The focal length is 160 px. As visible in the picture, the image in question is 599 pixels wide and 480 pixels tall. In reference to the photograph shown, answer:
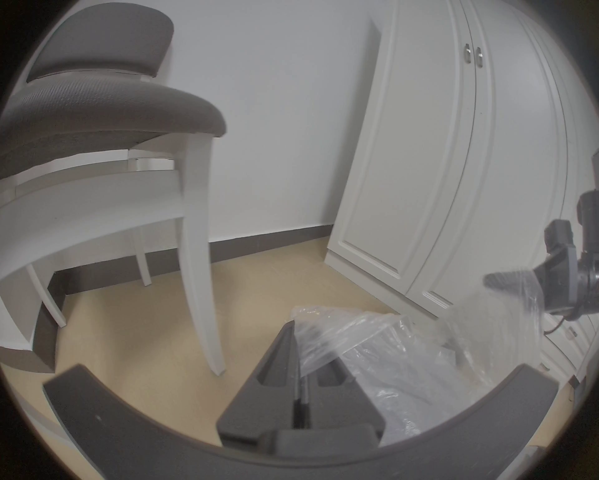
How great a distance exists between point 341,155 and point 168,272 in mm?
1015

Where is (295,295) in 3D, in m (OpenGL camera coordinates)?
(-0.014, -0.194, -0.558)

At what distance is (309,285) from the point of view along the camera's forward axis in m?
0.63

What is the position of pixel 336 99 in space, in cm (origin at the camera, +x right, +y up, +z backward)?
(18.7, 70.3, -63.1)

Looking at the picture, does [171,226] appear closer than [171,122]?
No

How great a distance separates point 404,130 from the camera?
43.4 cm

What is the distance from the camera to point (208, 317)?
190mm

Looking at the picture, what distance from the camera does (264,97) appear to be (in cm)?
43.3

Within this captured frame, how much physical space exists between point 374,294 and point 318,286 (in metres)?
0.25

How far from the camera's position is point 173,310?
36.2cm

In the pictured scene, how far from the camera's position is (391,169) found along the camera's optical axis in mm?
502

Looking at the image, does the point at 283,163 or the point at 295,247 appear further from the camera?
the point at 295,247

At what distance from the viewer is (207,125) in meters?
0.09

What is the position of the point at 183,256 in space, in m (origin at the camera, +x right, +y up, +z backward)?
(-0.118, -0.016, -0.143)

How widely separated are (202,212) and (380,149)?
2.061ft

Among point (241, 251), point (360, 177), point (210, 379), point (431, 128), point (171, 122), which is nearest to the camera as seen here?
point (171, 122)

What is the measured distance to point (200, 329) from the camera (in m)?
0.19

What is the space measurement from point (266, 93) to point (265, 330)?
753 mm

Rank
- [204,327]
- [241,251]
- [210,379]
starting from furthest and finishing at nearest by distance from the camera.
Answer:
1. [241,251]
2. [210,379]
3. [204,327]

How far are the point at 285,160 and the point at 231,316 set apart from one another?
1.975 feet

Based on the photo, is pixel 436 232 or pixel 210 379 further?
pixel 436 232

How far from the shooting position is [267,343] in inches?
14.51

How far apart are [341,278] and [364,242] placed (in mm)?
199
